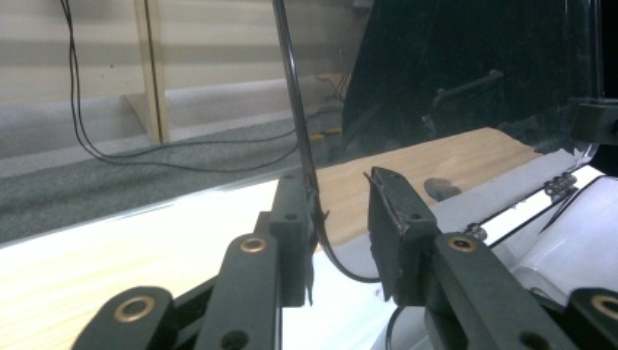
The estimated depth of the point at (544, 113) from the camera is 20.8 cm.
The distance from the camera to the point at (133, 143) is 130.1 cm.
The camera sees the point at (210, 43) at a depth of 119.8 cm.
